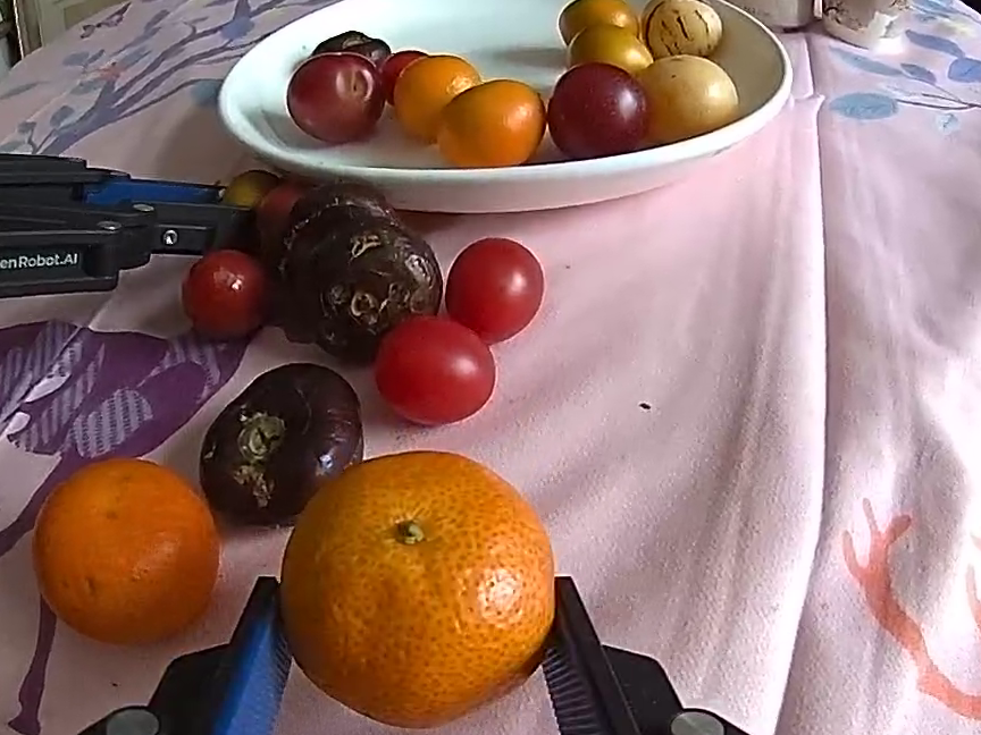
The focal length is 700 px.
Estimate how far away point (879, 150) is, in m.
0.241
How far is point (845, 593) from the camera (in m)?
0.137
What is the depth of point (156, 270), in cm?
26.4
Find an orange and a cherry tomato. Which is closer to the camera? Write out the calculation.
Orange: at (416, 569), depth ≈ 9.7 cm
Cherry tomato: at (435, 370), depth ≈ 17.7 cm
Comparison: 9.7 < 17.7
Closer to the camera: orange
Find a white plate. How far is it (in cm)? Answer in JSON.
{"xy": [492, 17], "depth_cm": 35.7}
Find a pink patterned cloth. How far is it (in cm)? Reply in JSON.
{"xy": [896, 427], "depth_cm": 15.9}
